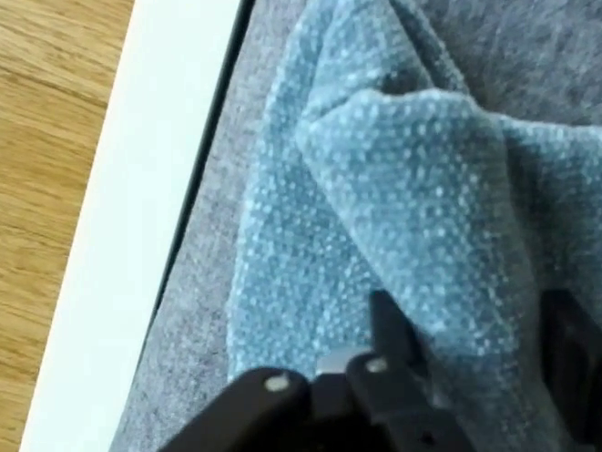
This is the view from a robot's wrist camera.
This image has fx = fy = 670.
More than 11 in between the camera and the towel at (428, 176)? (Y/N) N
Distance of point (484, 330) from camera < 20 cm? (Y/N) Y
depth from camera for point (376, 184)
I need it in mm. approx. 141 mm
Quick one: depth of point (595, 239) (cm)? approx. 16.7 cm
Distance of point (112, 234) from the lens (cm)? approx. 29.6 cm
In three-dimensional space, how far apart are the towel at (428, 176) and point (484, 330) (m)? approx. 0.036 m
